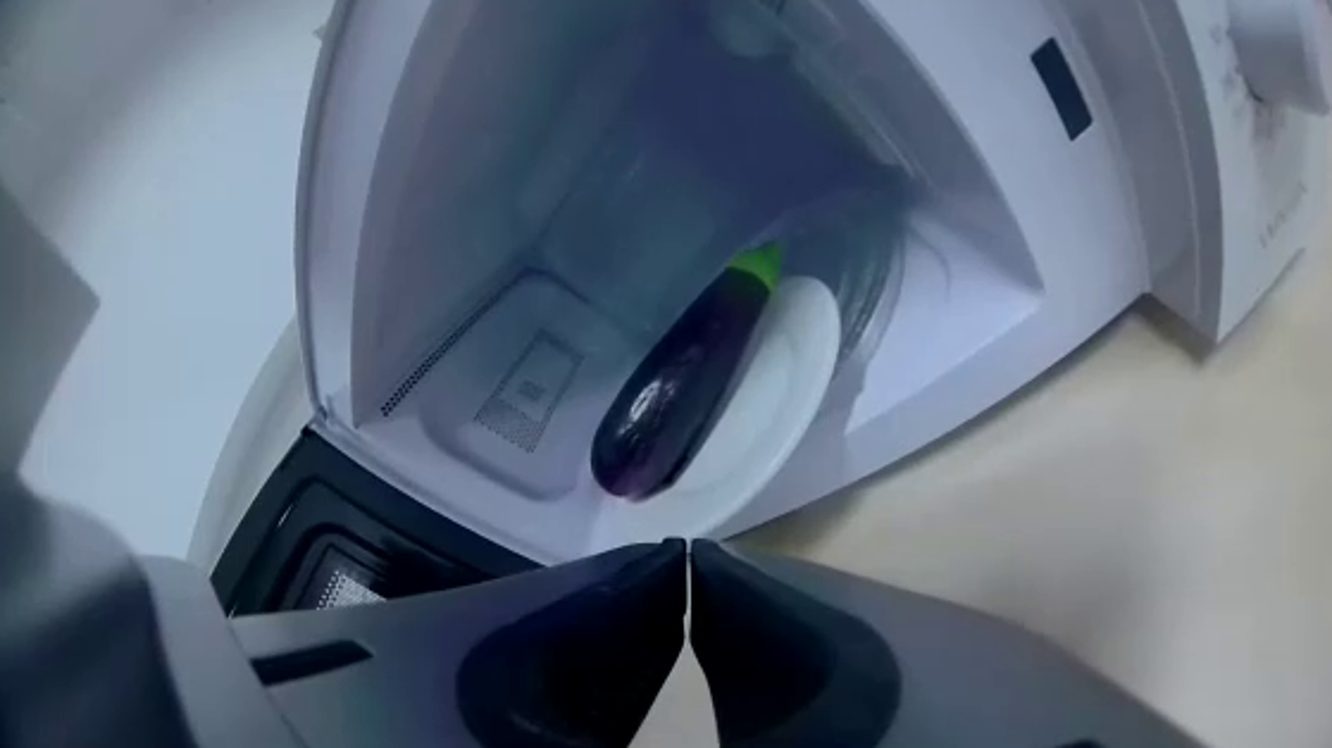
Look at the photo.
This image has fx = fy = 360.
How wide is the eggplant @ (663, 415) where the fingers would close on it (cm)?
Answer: roughly 3.8 centimetres
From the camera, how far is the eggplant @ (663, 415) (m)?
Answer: roughly 0.158 metres
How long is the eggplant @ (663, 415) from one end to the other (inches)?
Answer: roughly 5.9 inches
